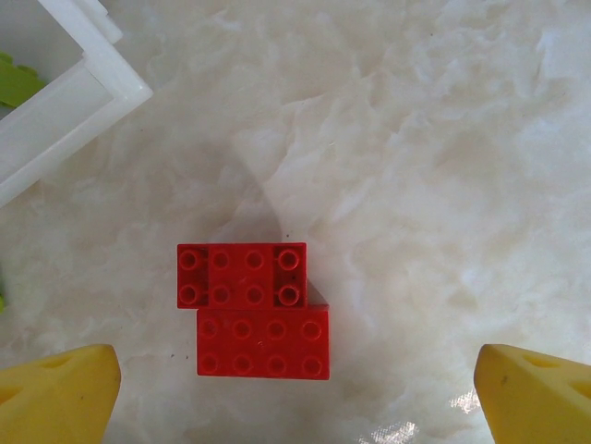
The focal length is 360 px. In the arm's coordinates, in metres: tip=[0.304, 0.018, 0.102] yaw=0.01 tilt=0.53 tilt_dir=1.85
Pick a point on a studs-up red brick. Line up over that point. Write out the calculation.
Studs-up red brick: at (259, 330)
Where the gripper would land: (322, 312)
Offset right in the picture ≈ -0.029 m
Offset up in the picture ≈ -0.009 m
Picture right, in the arm's axes = (cos(yaw), sin(yaw)) = (cos(0.01), sin(0.01)) = (1.000, 0.010)
Picture up, in the arm's axes = (-sin(yaw), cos(yaw)) = (-0.010, 1.000)
Move = offset right * picture right + offset up * picture up = -0.029 * (1.000, 0.010) + (-0.009) * (-0.010, 1.000) = (-0.029, -0.009) m
Goal = tip + move = (0.304, 0.018) + (-0.029, -0.009) = (0.275, 0.009) m
Length of the move = sqrt((-0.029)^2 + (-0.009)^2) = 0.030 m
Lined up already (within 0.02 m)? 0.030 >= 0.02, so no
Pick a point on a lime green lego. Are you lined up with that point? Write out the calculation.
Lime green lego: at (19, 82)
Where the gripper would land: (322, 312)
Offset right in the picture ≈ -0.160 m
Offset up in the picture ≈ 0.119 m
Picture right, in the arm's axes = (cos(yaw), sin(yaw)) = (cos(0.01), sin(0.01)) = (1.000, 0.010)
Picture up, in the arm's axes = (-sin(yaw), cos(yaw)) = (-0.010, 1.000)
Move = offset right * picture right + offset up * picture up = -0.160 * (1.000, 0.010) + 0.119 * (-0.010, 1.000) = (-0.161, 0.117) m
Goal = tip + move = (0.304, 0.018) + (-0.161, 0.117) = (0.143, 0.135) m
Length of the move = sqrt((-0.161)^2 + 0.117^2) = 0.199 m
Lined up (within 0.02 m)? 0.199 >= 0.02, so no
